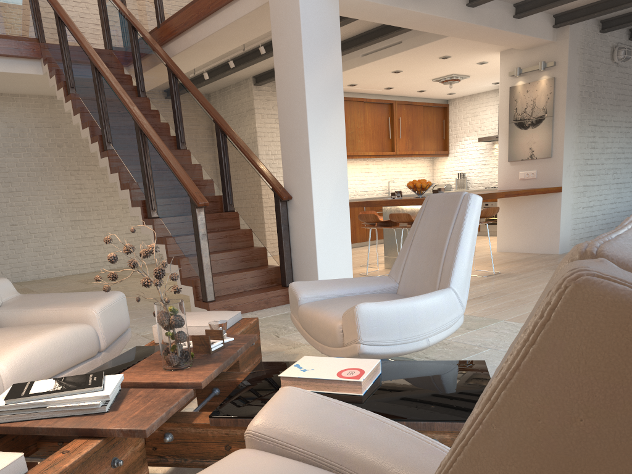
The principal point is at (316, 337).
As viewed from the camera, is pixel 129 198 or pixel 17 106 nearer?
pixel 129 198

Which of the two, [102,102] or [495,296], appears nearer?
[495,296]

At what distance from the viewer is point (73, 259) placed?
30.2 ft

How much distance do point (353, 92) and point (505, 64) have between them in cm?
315

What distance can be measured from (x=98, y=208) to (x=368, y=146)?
512cm

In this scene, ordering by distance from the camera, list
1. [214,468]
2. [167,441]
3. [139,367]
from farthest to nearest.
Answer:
[139,367]
[167,441]
[214,468]

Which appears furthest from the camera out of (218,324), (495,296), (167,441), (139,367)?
(495,296)

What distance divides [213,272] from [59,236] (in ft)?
16.4

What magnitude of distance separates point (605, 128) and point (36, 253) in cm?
902

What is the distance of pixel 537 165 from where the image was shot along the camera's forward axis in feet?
24.7

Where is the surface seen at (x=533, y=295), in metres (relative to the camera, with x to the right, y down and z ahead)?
(2.02, -0.39, 5.00)

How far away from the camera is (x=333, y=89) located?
16.1 ft

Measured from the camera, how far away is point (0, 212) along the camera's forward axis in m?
8.44

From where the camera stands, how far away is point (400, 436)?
119 cm

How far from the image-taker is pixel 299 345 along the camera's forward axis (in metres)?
3.86

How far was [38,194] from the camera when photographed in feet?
28.7

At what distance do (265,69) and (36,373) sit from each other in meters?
7.48

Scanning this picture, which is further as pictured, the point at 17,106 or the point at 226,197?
the point at 17,106

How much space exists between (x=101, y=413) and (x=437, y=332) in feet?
5.42

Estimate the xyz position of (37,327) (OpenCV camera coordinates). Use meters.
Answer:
(-1.54, -0.05, 2.97)

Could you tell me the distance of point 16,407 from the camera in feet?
5.80

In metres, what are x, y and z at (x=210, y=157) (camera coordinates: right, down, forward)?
(-1.21, -2.06, 6.14)

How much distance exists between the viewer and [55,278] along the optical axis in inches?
350
